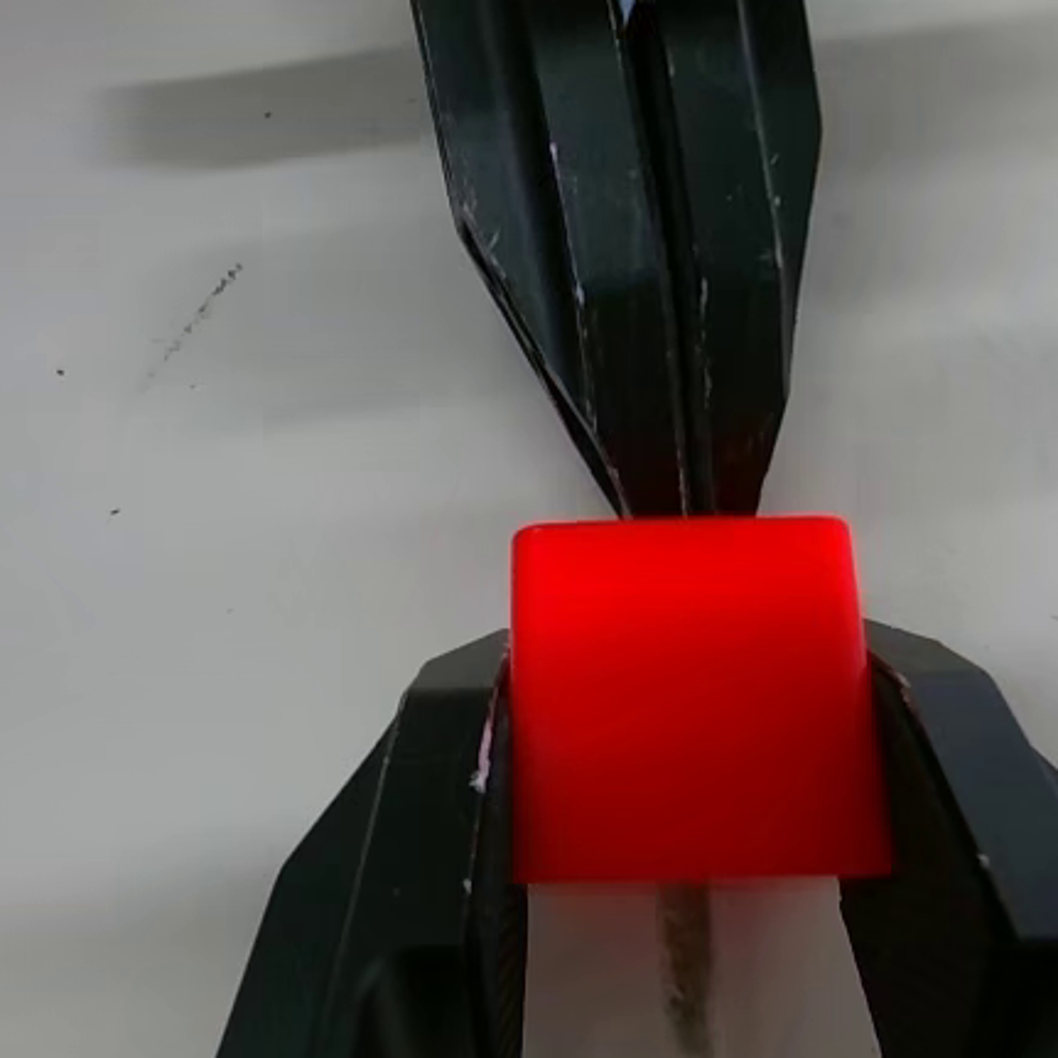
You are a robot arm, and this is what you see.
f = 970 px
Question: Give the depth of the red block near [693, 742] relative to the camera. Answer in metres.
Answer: 0.075

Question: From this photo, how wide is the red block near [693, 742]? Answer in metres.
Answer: 0.029

